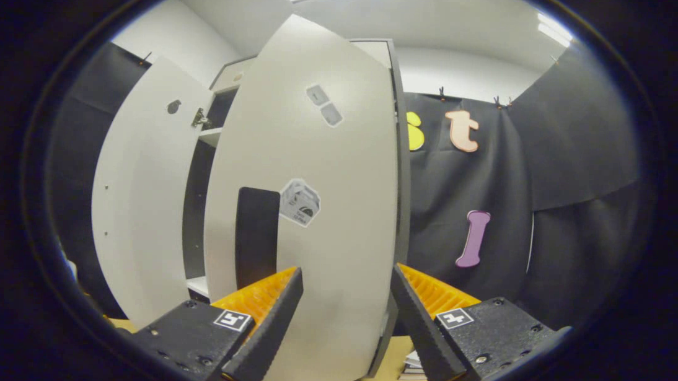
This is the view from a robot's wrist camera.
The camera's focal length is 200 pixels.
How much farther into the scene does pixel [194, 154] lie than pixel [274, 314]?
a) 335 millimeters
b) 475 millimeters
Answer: a
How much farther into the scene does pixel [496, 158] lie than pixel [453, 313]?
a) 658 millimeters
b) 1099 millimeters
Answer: a
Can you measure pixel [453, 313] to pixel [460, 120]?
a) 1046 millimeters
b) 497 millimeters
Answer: a
